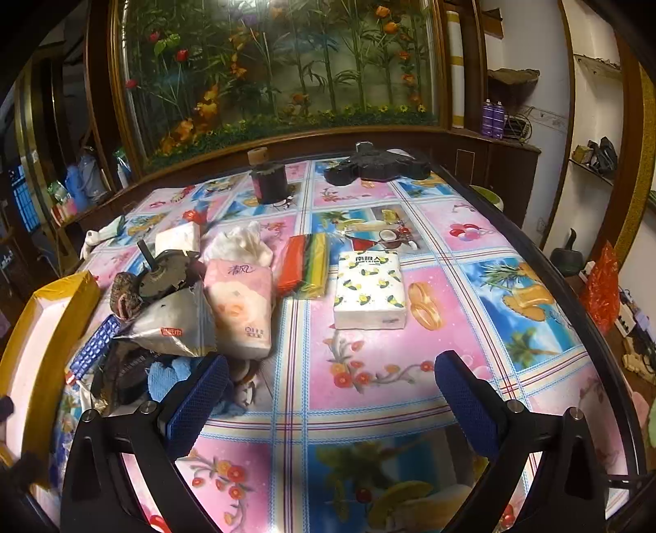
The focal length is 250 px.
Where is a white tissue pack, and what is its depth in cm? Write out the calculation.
Pixel: (370, 294)
Opposite edges: (336, 289), (404, 289)
Size in pixels = 404 − 336 = 68 px
Actual size ≈ 5.0 cm
Depth = focal length × actual size / size in pixels = 250 × 5.0 / 68 = 18.4 cm
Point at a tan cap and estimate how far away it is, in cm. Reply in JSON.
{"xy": [258, 156], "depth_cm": 34.2}
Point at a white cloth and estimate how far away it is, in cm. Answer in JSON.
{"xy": [240, 245], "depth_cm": 23.1}
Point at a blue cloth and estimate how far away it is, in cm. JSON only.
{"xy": [162, 378], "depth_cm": 11.3}
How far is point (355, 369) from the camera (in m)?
0.162
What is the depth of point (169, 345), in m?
0.108
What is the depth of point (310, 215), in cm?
33.6
